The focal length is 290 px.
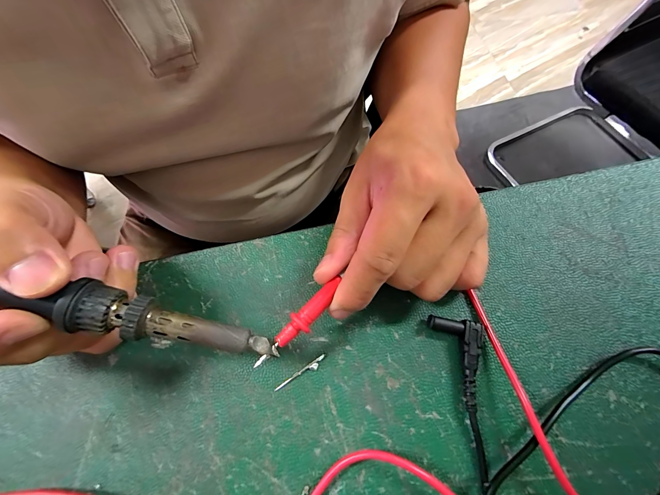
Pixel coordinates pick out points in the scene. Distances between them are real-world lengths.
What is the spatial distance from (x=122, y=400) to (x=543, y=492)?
0.224 m

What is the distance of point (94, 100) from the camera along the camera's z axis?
0.182 metres

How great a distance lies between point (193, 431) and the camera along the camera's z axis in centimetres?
15.8

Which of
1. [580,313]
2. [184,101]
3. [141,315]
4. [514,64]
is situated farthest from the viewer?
[514,64]

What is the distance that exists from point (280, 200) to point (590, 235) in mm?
262

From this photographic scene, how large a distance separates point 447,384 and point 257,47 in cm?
22.9

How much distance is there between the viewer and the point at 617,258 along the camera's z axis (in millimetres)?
182

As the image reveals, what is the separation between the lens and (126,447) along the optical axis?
0.156 meters

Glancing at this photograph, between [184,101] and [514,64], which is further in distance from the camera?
[514,64]

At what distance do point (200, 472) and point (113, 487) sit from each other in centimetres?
4.5

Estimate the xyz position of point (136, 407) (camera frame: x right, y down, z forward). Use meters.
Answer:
(-0.108, 0.089, 0.163)

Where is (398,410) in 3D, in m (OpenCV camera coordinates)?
(0.037, 0.088, 0.156)

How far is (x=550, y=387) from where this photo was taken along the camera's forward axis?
15.7 centimetres

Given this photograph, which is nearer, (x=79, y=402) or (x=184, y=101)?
(x=79, y=402)

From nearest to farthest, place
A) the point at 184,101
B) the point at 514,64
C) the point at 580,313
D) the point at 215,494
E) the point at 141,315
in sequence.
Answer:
the point at 141,315 < the point at 215,494 < the point at 580,313 < the point at 184,101 < the point at 514,64

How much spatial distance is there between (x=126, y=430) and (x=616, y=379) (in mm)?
268

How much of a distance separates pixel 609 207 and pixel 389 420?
20.3 cm

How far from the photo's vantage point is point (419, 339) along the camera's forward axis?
169 millimetres

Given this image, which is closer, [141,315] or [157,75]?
[141,315]

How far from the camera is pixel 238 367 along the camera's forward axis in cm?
16.8

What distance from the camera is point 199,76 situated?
0.606 feet

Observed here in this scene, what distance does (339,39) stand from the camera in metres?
0.192

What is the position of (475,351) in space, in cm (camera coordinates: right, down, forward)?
(7.9, 5.7, 15.6)
